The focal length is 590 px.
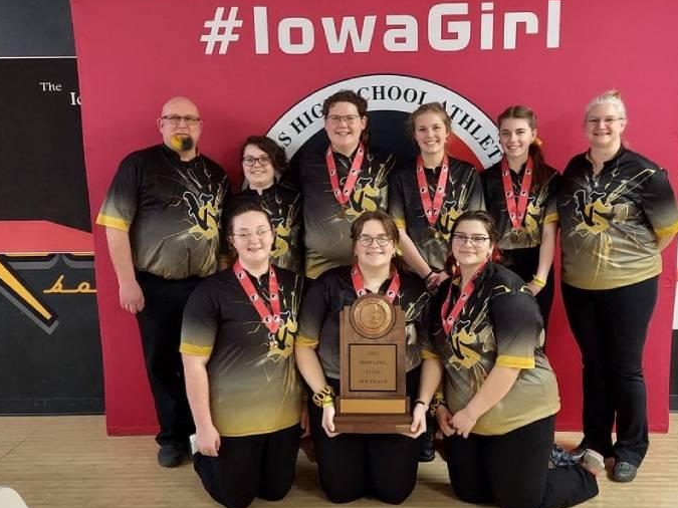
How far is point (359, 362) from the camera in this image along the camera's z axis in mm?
2198

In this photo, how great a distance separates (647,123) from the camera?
2883mm

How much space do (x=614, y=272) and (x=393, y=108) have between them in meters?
1.26

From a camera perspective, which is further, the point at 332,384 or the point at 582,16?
the point at 582,16

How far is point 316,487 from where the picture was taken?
258 centimetres

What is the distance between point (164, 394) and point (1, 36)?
80.6 inches

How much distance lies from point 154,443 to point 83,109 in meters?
1.73

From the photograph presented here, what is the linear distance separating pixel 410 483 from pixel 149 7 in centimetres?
246

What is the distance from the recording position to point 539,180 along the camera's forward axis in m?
2.63

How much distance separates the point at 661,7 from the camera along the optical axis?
2.79 metres

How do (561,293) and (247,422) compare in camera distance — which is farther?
(561,293)

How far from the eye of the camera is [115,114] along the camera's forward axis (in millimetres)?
2899

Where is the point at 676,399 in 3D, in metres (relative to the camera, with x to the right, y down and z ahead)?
(1.88, 0.81, 3.33)

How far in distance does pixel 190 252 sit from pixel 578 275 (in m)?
1.72

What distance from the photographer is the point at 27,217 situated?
10.5 ft

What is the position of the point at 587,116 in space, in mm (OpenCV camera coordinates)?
(1026, -567, 2472)

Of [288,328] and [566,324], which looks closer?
[288,328]

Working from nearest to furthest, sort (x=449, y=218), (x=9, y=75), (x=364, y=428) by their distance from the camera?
(x=364, y=428) → (x=449, y=218) → (x=9, y=75)

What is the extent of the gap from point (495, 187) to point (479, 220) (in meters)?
0.59

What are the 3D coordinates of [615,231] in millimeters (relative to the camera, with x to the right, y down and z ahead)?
(1167, -95, 2526)

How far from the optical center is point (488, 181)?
2695 millimetres

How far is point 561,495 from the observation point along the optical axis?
232cm

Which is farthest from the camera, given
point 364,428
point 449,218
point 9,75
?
point 9,75
